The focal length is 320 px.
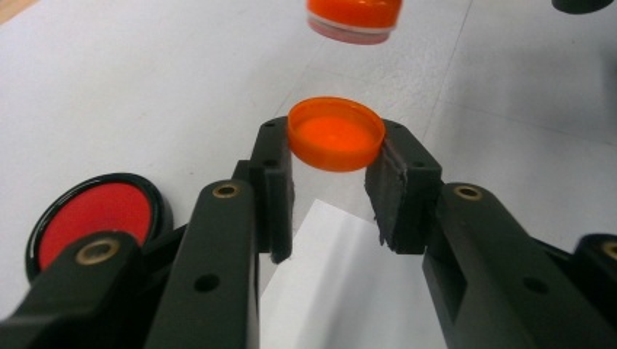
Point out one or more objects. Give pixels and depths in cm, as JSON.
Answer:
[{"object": "small orange cap", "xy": [336, 134], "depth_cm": 10.5}, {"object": "white paper slip", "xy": [320, 291], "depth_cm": 14.3}, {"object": "bottle", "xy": [354, 18], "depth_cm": 8.2}, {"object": "red disc", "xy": [93, 214], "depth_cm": 16.1}]

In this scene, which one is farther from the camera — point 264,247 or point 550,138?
point 550,138

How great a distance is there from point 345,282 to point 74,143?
19.3cm

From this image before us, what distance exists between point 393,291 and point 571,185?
110 mm

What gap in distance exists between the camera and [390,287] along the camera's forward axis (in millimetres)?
142

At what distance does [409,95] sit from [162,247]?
0.18 m

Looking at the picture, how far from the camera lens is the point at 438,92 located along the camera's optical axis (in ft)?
0.67

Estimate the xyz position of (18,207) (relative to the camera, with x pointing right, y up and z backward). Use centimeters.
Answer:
(-16.8, -1.9, -18.1)

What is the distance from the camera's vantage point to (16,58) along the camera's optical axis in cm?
26.1

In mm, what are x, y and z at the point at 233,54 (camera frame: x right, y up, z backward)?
(-56, 91, -240)

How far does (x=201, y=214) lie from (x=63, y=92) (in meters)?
0.24

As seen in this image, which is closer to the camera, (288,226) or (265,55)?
(288,226)

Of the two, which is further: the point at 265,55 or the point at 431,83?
the point at 265,55

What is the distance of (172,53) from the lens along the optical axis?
248 mm

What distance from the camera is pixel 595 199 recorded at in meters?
0.16

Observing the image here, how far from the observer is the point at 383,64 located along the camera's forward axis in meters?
0.22

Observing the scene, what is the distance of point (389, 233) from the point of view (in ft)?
0.30

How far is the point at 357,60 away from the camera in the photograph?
0.740 ft
